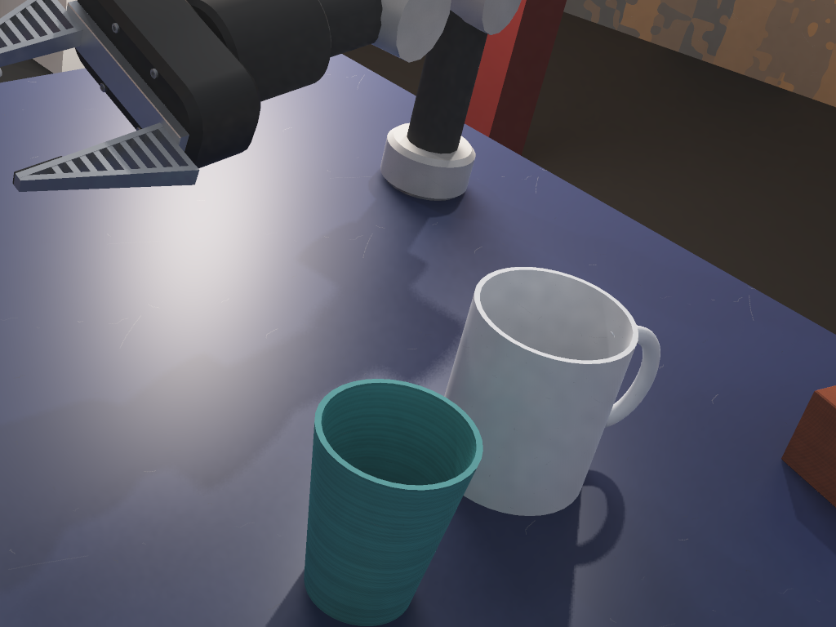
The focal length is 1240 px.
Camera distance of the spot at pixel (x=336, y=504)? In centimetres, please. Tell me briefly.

That's 53.4 cm.

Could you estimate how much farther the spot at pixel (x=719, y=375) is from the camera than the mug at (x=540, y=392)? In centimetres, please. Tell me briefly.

Something like 20.8 cm.

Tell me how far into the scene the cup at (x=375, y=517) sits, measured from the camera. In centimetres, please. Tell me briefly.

Somewhere near 52.8 cm.

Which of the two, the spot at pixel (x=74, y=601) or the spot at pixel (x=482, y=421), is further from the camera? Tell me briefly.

My answer is the spot at pixel (x=482, y=421).

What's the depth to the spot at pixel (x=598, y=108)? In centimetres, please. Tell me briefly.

It's 289.0 cm away.

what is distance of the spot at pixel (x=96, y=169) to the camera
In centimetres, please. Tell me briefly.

Close to 59.3 cm.

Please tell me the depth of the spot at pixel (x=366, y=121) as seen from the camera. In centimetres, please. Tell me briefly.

It's 104.5 cm away.

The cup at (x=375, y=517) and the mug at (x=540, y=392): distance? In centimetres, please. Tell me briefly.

~13.2 cm

